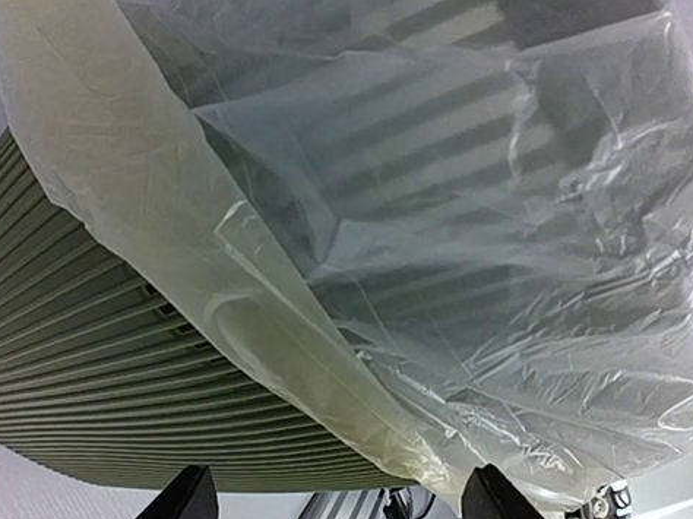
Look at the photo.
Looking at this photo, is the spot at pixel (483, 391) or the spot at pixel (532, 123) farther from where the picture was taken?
spot at pixel (483, 391)
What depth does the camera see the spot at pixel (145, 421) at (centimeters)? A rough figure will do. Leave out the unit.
13
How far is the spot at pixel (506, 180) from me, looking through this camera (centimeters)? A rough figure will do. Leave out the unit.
7
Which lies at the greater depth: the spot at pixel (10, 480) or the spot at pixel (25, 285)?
spot at pixel (10, 480)
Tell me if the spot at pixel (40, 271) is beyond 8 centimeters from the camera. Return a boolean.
True
